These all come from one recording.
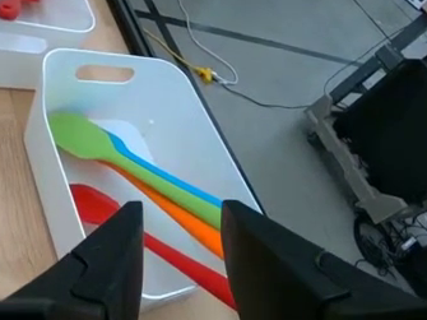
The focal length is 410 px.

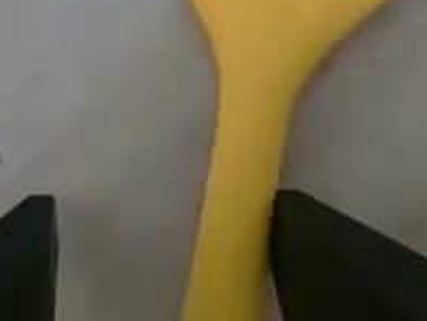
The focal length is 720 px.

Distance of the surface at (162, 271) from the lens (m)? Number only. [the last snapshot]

0.10

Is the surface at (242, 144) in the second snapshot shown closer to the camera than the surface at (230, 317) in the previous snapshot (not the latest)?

Yep.

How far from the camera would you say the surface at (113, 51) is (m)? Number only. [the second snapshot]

0.10

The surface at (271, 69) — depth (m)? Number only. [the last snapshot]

0.10

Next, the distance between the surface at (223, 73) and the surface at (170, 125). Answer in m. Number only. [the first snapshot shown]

1.97

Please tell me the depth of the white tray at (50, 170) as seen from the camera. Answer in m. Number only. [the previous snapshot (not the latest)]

0.28

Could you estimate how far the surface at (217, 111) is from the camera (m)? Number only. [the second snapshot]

0.10

